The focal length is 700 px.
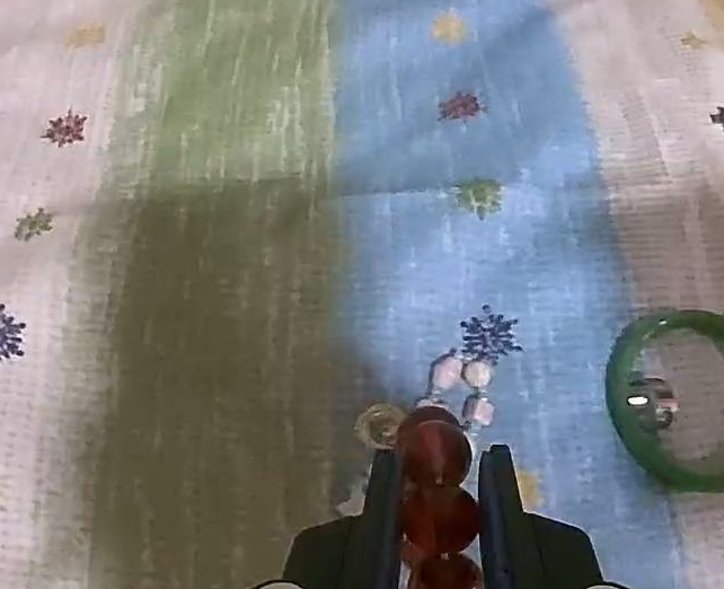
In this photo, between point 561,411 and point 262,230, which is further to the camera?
point 262,230

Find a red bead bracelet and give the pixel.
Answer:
(436, 530)

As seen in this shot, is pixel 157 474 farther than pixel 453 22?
No

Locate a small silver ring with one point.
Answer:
(649, 401)

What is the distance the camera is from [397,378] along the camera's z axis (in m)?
0.244

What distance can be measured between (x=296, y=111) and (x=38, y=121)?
0.416ft

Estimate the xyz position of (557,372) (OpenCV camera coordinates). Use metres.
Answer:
(0.071, 0.029, 0.245)

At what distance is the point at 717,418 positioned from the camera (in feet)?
0.764

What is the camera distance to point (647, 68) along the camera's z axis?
32.5cm

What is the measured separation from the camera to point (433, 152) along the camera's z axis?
0.293 metres

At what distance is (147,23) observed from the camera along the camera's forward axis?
33.5 centimetres

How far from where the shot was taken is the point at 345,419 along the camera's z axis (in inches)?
9.29

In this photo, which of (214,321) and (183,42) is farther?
(183,42)

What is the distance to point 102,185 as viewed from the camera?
28.3 cm

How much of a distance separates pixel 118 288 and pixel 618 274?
0.645 ft

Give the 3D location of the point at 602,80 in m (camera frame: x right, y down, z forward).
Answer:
(0.118, -0.107, 0.318)

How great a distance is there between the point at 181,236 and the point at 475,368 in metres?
0.126

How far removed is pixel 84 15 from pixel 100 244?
0.517 feet

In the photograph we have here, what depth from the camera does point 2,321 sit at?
0.246 meters
